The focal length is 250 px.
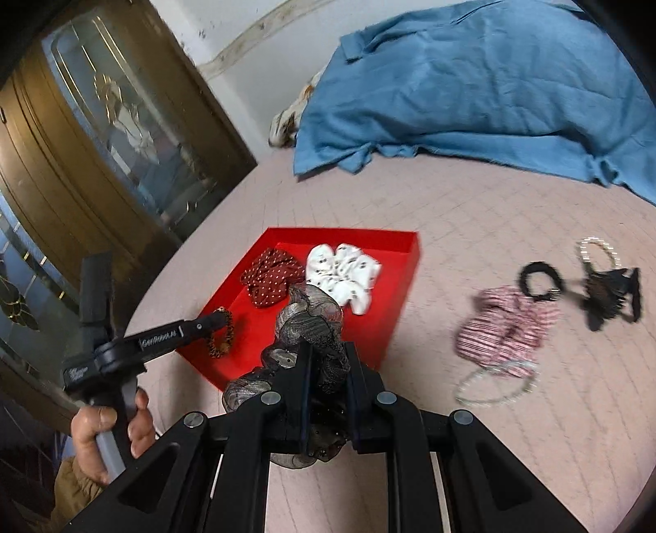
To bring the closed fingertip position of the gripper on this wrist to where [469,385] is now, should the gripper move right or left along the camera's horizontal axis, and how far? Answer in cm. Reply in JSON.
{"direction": "right", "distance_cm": 11.7}

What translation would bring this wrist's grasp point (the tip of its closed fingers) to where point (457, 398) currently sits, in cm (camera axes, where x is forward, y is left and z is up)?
(3.7, -10.6, -5.6)

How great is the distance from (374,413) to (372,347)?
15.7cm

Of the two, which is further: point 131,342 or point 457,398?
point 457,398

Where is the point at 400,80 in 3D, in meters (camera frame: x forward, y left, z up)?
(0.381, -0.160, 0.421)

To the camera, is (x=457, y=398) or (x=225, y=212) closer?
(x=457, y=398)

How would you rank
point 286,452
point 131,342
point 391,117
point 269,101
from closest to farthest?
point 286,452
point 131,342
point 391,117
point 269,101

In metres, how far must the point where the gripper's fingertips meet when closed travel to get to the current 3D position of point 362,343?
0.111

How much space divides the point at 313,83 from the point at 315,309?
0.794 meters

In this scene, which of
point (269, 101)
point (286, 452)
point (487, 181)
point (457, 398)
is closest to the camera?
point (286, 452)

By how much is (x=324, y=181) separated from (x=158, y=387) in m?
0.499

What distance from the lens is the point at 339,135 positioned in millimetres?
510

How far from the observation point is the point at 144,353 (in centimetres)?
14.2

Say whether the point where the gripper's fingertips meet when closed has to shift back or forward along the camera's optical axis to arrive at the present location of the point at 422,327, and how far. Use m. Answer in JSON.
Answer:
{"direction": "forward", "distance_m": 0.093}

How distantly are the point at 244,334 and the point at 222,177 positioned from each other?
1.002m

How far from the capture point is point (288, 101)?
852 millimetres

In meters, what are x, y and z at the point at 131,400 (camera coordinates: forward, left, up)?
(0.142, 0.154, -0.094)

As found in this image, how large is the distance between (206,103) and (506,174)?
1.195 m

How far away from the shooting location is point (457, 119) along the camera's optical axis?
0.349 m

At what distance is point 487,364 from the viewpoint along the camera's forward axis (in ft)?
0.542

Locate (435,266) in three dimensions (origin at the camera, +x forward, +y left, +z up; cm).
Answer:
(25.9, -12.3, 1.8)

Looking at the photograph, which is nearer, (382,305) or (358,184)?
(382,305)

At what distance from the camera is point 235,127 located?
3.258 ft

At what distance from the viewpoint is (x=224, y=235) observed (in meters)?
0.536

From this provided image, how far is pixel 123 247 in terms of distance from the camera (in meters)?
0.742

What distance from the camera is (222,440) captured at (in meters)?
0.061

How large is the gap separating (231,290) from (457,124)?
1.621ft
